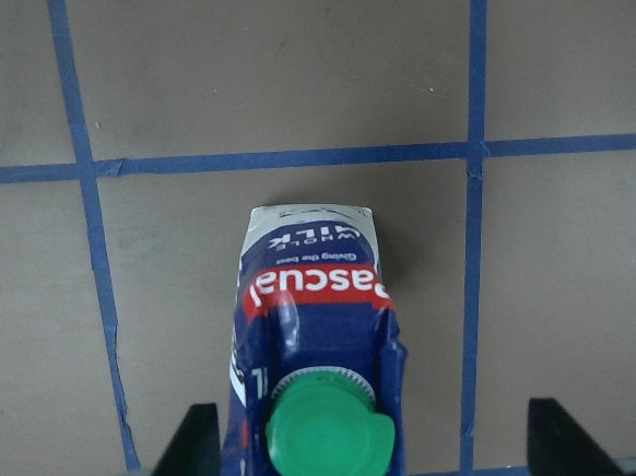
i need the depth for point x=532, y=116
30.1 centimeters
Would you say point x=281, y=395 is behind point x=553, y=252, depth-wise, from the camera's view?
no
Please determine how far apart point x=553, y=252 and point x=324, y=10 are.
20.7 centimeters
nearer the camera? point x=324, y=10 or point x=504, y=281
point x=324, y=10
Depth estimate for point x=115, y=56, please.
28.9 centimeters
From this vantage point, how far off is point x=509, y=153?
30.6 centimeters
